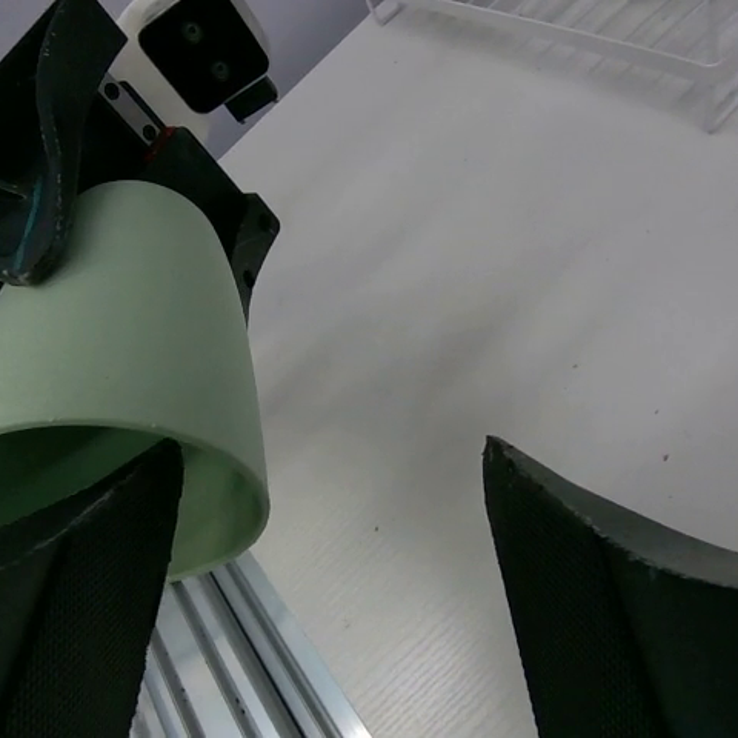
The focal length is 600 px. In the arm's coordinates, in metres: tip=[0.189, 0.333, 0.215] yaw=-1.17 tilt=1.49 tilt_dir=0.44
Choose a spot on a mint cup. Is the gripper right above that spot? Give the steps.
Mint cup: pixel (100, 362)
Where the gripper would land: (514, 621)
Offset right in the image ≈ -0.023 m
Offset up in the image ≈ 0.001 m
Image right, in the arm's axes = (cos(yaw), sin(yaw)) = (cos(-1.17), sin(-1.17)) = (0.390, -0.921)
Image up, in the arm's axes = (-sin(yaw), cos(yaw)) = (0.921, 0.390)
Move = offset right × image right + offset up × image up = -0.023 × (0.390, -0.921) + 0.001 × (0.921, 0.390) = (-0.008, 0.022) m
Target = tip + move = (0.189, 0.333) + (-0.008, 0.022) = (0.181, 0.355) m
Distance to move = √((-0.008)² + 0.022²) = 0.023 m
Lined up (within 0.02 m)? 0.023 ≥ 0.02, so no
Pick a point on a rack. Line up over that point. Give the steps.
Rack: pixel (712, 45)
Where the gripper would land: (514, 621)
Offset right in the image ≈ 0.200 m
Offset up in the image ≈ 0.333 m
Image right, in the arm's axes = (cos(yaw), sin(yaw)) = (cos(-1.17), sin(-1.17)) = (0.390, -0.921)
Image up, in the arm's axes = (-sin(yaw), cos(yaw)) = (0.921, 0.390)
Move = offset right × image right + offset up × image up = 0.200 × (0.390, -0.921) + 0.333 × (0.921, 0.390) = (0.385, -0.054) m
Target = tip + move = (0.189, 0.333) + (0.385, -0.054) = (0.574, 0.279) m
Distance to move = √(0.385² + (-0.054)²) = 0.389 m
Lined up to begin with (within 0.02 m)? 0.389 ≥ 0.02, so no
